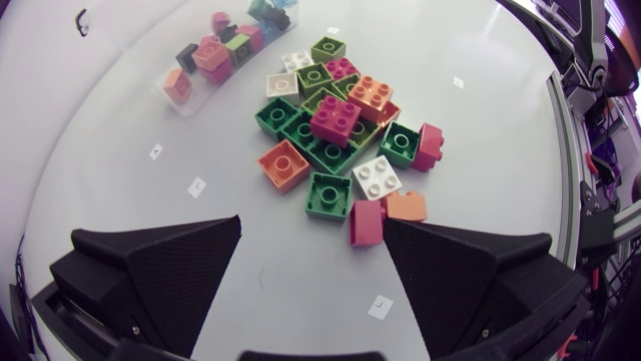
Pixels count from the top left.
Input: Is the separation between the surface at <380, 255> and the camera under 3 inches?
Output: nope
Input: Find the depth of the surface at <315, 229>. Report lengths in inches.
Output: Maybe 7.2 inches.
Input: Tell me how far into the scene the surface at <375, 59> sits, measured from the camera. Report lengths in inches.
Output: The depth is 10.4 inches.
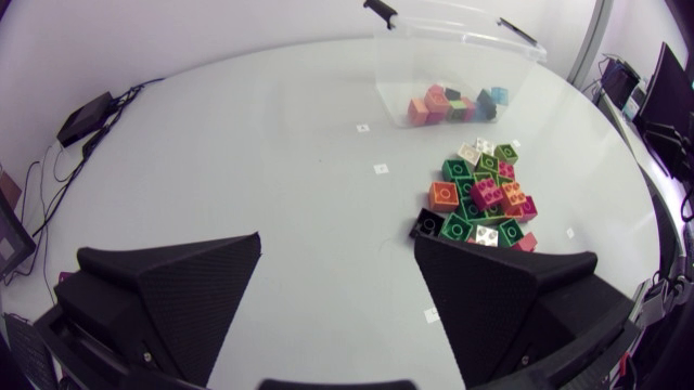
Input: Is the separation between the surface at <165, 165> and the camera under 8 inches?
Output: nope
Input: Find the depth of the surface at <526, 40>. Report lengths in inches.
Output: Maybe 11.2 inches.
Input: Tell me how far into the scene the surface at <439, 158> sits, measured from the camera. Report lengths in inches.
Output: The depth is 13.5 inches.
